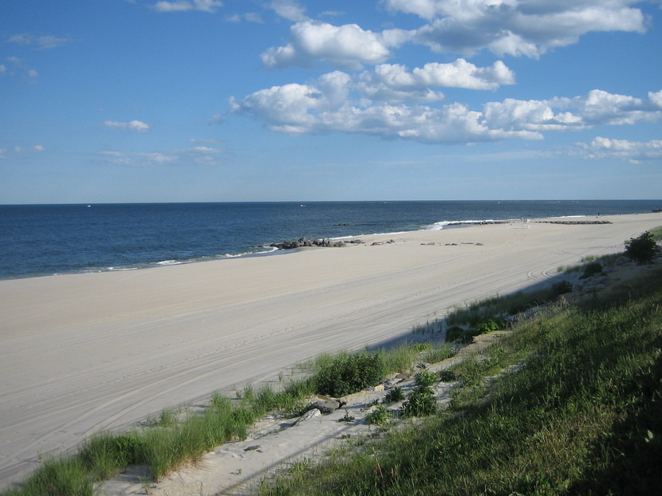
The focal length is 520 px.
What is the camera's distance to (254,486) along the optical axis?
5.41 meters

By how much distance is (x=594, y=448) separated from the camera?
4069 millimetres

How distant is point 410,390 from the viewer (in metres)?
8.07

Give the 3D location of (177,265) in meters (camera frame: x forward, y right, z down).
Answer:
(35.97, -10.58, 1.19)

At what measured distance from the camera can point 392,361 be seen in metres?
9.94

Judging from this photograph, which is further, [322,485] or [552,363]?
[552,363]

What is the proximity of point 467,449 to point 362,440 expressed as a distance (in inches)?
68.3

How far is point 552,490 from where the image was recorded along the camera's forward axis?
12.1 ft

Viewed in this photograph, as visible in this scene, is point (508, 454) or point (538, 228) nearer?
point (508, 454)

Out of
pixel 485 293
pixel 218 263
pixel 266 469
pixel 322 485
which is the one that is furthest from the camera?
pixel 218 263

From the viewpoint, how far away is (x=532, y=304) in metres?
15.3

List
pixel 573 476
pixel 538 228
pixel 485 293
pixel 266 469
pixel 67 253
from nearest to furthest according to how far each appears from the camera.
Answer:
1. pixel 573 476
2. pixel 266 469
3. pixel 485 293
4. pixel 67 253
5. pixel 538 228

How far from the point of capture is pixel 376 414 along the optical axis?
690 centimetres

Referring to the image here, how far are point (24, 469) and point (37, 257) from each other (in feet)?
137

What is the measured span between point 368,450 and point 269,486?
1.13 m

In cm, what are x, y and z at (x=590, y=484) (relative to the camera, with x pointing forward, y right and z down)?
(370, 185, 169)

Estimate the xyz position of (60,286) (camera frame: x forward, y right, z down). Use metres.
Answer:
(26.40, -13.67, 1.96)

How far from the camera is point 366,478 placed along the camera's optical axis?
482 cm

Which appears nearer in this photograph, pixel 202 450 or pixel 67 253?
pixel 202 450

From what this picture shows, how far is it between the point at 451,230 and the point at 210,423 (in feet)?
189

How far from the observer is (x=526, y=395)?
5.71 meters

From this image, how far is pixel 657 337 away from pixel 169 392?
8.31 metres

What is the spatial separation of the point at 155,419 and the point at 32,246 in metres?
52.5
